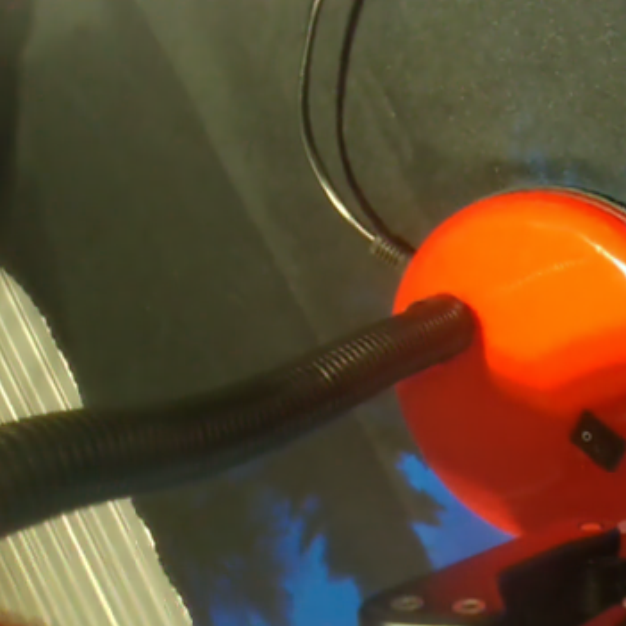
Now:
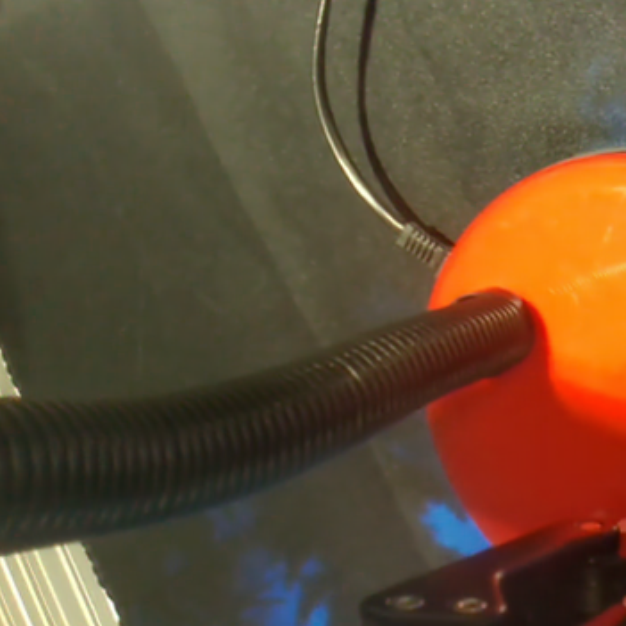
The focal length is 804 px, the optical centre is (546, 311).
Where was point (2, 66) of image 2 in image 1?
[36, 80]
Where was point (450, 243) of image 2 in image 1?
[412, 251]
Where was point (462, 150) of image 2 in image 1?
[420, 177]
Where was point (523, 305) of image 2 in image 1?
[463, 308]
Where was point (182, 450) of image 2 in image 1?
[209, 435]
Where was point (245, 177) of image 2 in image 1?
[247, 187]
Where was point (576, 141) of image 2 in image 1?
[507, 176]
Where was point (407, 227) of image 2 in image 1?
[377, 238]
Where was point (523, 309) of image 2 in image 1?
[463, 311]
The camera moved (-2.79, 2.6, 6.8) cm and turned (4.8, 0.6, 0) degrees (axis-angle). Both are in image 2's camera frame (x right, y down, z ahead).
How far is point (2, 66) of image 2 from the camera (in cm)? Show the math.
Match in image 1: (36, 80)
Lens distortion: small
Corrected for the turn = (36, 80) rotated by (-4.8, -0.6, 0) degrees = (35, 150)
Disparity in y = 150 - 66 = 84 px
Pixels from centre = 150 - 311 = -161 px
Depth = (focal length * move down - pixels from centre * move ahead) / disparity = (804 * 2.6 - (-161) * 6.8) / 84 = (2090.4 - (-1094.8)) / 84 = 3185.2 / 84 = 37.9 cm
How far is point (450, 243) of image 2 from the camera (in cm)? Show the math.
Match in image 1: (412, 251)
Lens distortion: small
Corrected for the turn = (412, 251) rotated by (-4.8, -0.6, 0) degrees = (404, 318)
Disparity in y = 318 - 243 = 75 px
Pixels from centre = 318 - 311 = 7 px
Depth = (focal length * move down - pixels from centre * move ahead) / disparity = (804 * 2.6 - 7 * 6.8) / 75 = (2090.4 - 47.6) / 75 = 2042.8 / 75 = 27.2 cm
